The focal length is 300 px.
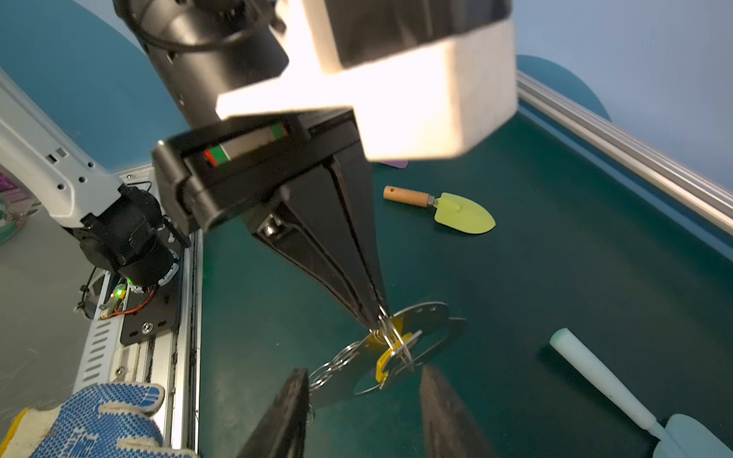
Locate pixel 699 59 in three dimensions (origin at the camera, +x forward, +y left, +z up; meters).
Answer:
(0.400, -0.456, 0.216)

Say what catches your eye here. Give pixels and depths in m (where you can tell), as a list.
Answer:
- keyring (437, 320)
- keys (389, 361)
- yellow-green shovel (448, 210): 0.492 m

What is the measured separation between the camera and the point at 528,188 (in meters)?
0.535

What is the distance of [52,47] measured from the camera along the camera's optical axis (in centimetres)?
47.7

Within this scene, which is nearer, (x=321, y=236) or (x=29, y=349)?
(x=321, y=236)

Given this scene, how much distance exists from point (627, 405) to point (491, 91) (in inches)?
15.76

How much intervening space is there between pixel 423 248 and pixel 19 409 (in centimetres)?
53.3

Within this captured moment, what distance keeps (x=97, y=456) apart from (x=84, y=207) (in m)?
0.244

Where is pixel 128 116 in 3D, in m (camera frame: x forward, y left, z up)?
(0.585, 0.486, 0.215)

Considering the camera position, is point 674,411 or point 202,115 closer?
point 202,115

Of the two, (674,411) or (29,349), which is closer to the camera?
(674,411)

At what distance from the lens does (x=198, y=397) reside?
0.355 meters

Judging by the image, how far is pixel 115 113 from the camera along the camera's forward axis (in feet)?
1.883

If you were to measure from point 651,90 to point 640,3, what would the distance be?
122 mm

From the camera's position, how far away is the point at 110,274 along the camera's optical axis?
1.498 feet

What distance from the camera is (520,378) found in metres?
0.349

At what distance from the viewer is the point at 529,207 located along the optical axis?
1.664 feet

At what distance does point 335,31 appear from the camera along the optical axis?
0.058 m
